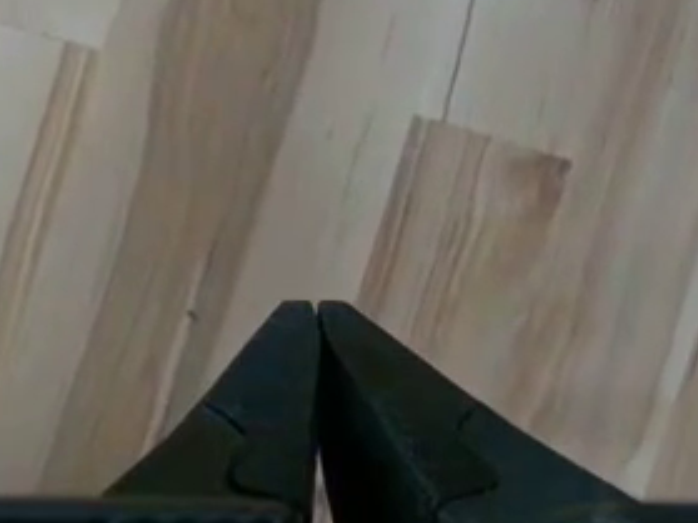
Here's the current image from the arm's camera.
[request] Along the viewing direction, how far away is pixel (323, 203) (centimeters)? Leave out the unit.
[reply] 22.5
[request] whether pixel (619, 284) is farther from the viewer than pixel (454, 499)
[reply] Yes
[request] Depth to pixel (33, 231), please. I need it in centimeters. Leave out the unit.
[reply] 22.4
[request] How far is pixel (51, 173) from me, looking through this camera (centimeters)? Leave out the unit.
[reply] 22.3
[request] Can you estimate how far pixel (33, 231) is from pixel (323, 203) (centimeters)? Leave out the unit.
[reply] 8.3
